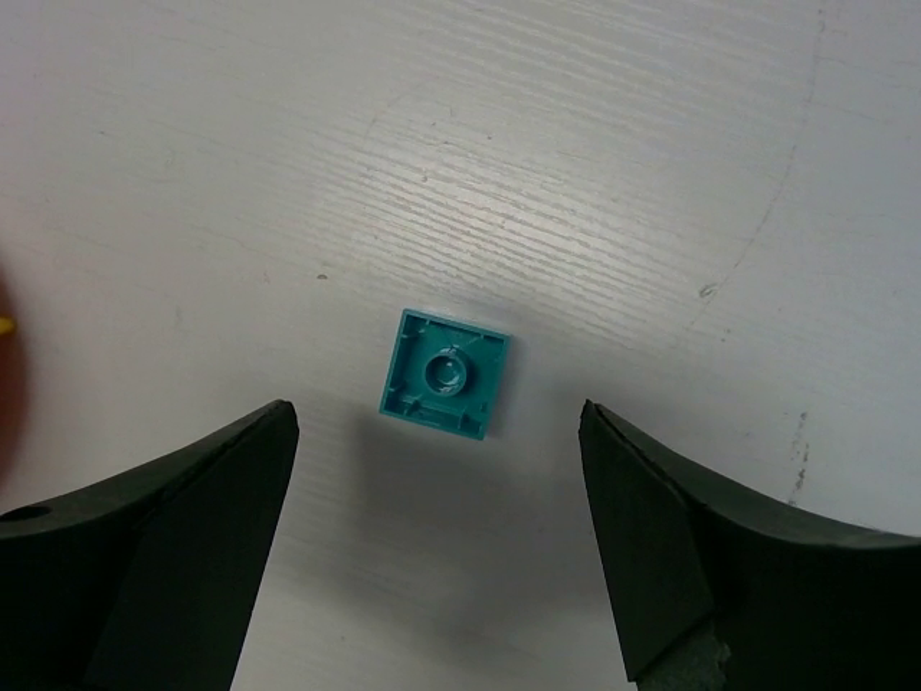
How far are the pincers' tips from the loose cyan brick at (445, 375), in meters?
Roughly 0.020 m.
